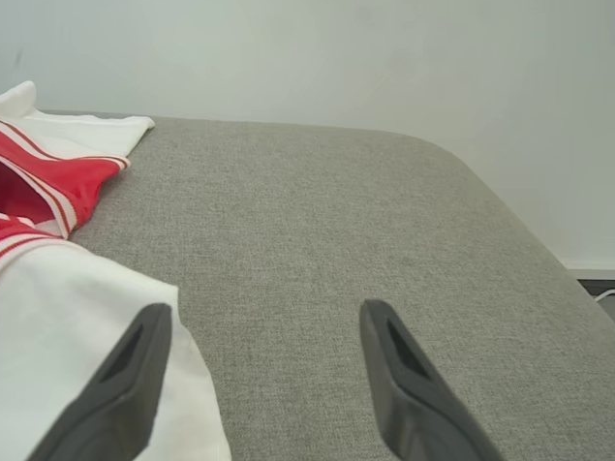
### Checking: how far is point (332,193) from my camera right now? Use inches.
13.0 inches.

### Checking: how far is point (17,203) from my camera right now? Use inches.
8.9 inches.

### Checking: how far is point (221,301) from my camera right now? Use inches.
8.8 inches.

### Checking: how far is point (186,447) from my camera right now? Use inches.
6.2 inches.

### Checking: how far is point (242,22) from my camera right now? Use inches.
20.5 inches.

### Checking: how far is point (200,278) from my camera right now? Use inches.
9.2 inches.

